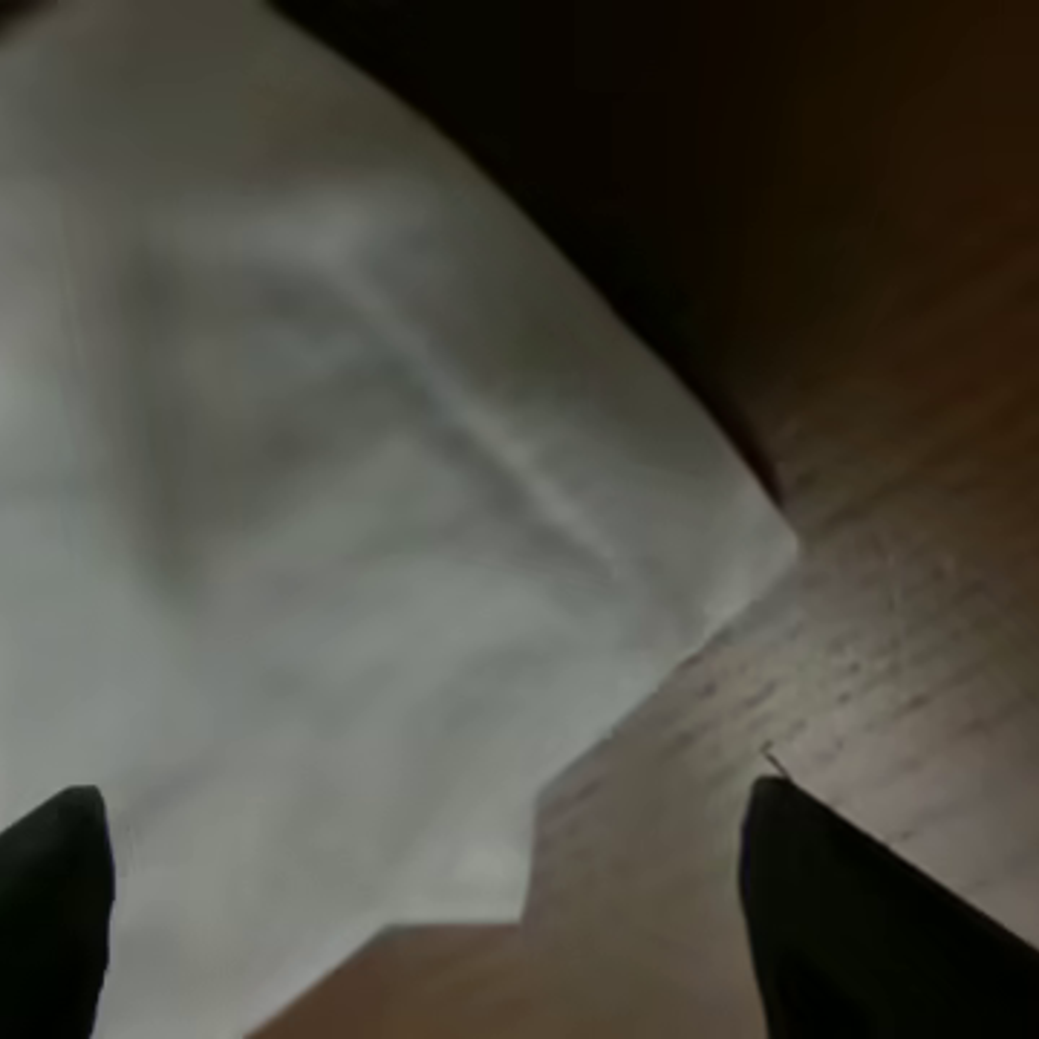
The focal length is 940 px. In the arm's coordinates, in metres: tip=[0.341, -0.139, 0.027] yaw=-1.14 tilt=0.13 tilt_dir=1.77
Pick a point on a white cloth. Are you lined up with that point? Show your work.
White cloth: at (122, 460)
Where the gripper would land: (456, 651)
Offset right in the picture ~ -0.046 m
Offset up in the picture ~ 0.027 m
Picture right, in the arm's axes = (cos(yaw), sin(yaw)) = (cos(-1.14), sin(-1.14)) = (0.418, -0.909)
Picture up, in the arm's axes = (-sin(yaw), cos(yaw)) = (0.909, 0.418)
Move = offset right * picture right + offset up * picture up = -0.046 * (0.418, -0.909) + 0.027 * (0.909, 0.418) = (0.005, 0.053) m
Target = tip + move = (0.341, -0.139) + (0.005, 0.053) = (0.346, -0.086) m
Distance to move = sqrt(0.005**2 + 0.053**2) = 0.053 m
Lined up (within 0.02 m)? 0.053 >= 0.02, so no
